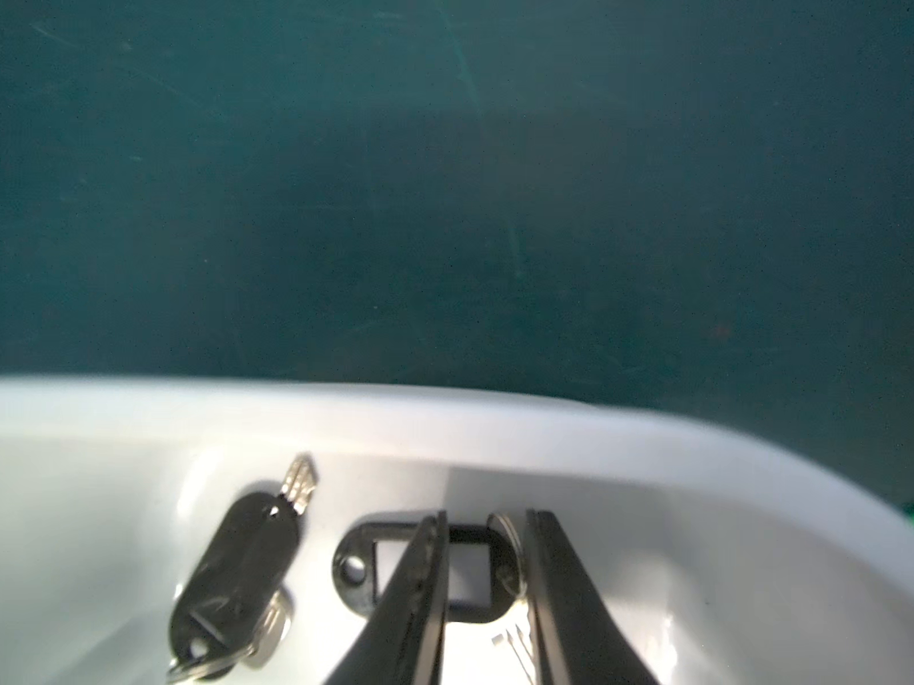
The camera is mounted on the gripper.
[request] Shift the hand to face the black-tagged key at (241, 569): how much over and up or down? (in mm)
[reply] Just 59 millimeters to the left and 4 millimeters down.
[request] Where's the black-framed tag at (365, 543) relative to the claw, left or right?
[reply] left
